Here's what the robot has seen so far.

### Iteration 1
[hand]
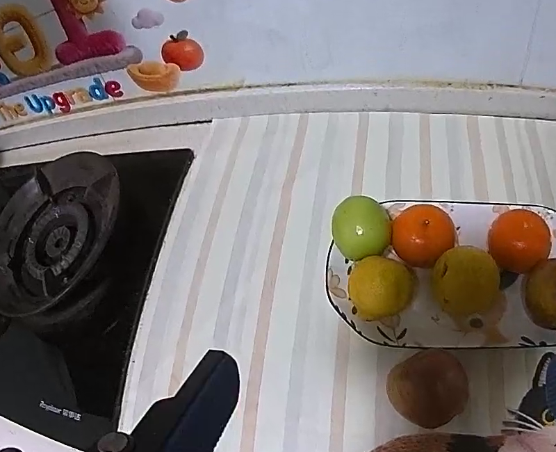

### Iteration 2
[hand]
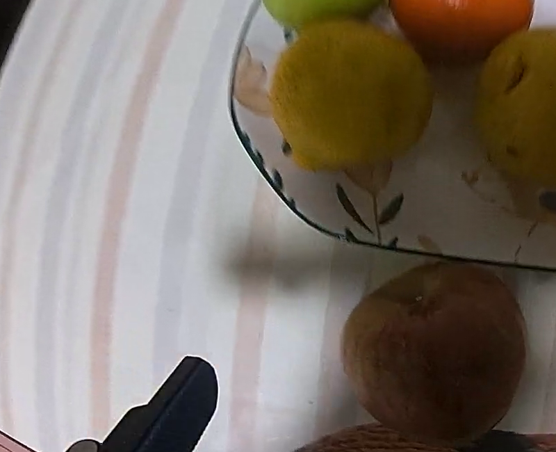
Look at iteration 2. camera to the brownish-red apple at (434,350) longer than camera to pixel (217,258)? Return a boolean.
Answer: false
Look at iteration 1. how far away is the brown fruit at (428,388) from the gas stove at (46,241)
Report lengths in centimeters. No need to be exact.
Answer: Roughly 52 cm in a straight line.
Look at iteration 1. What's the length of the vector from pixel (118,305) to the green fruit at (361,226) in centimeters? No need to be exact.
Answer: About 30 cm, straight-line.
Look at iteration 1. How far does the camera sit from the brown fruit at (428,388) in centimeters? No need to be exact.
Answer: Somewhere near 29 cm.
